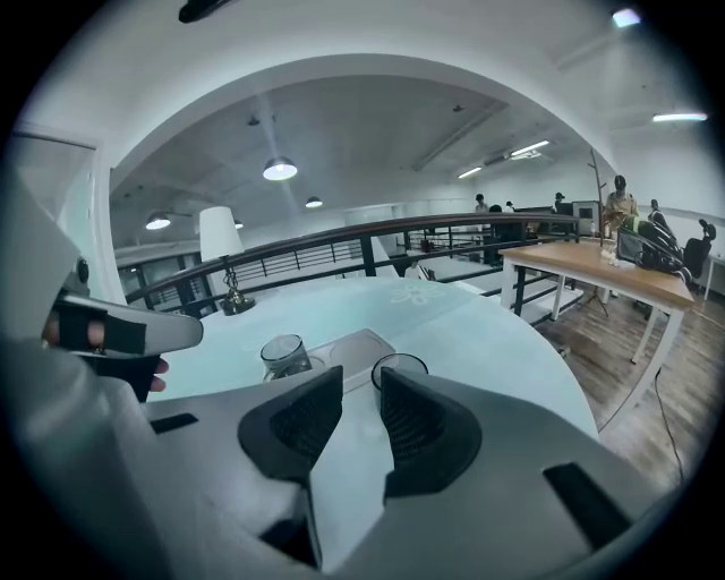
[request] What depth would a depth sensor at the camera report for the spot at pixel column 270, row 367 (millimeters)?
[reply] 170
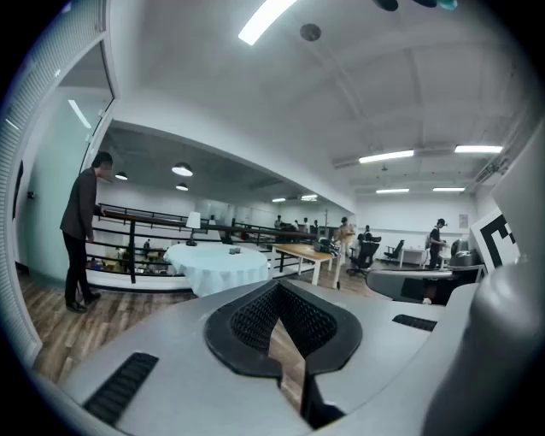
[request] What depth would a depth sensor at the camera report for the spot at pixel column 264, row 109 (millimeters)?
[reply] 2173
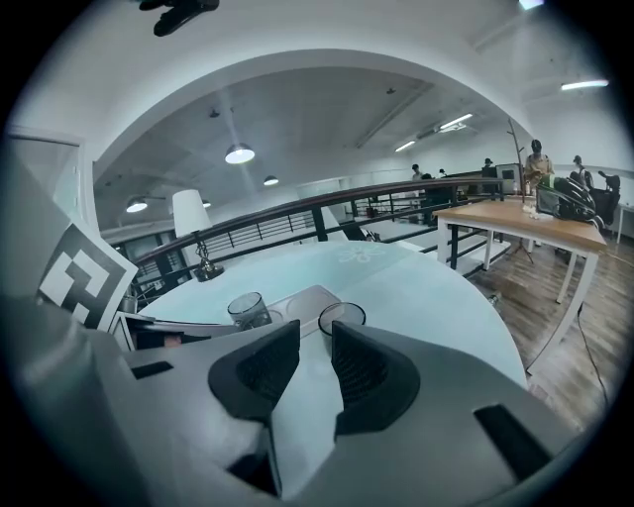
[request] What depth would a depth sensor at the camera report for the spot at pixel column 447, row 307 (millimeters)?
[reply] 176
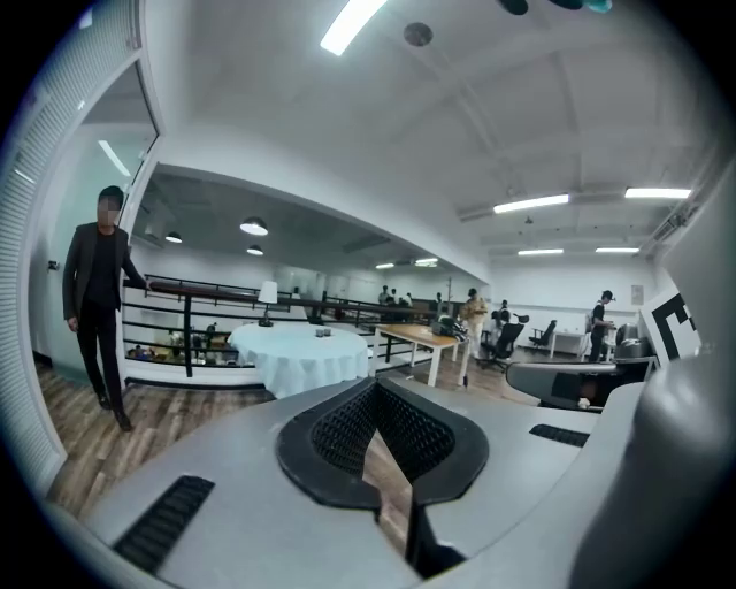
[request] What depth would a depth sensor at the camera report for the spot at pixel column 355, row 247 (millimeters)?
[reply] 6331
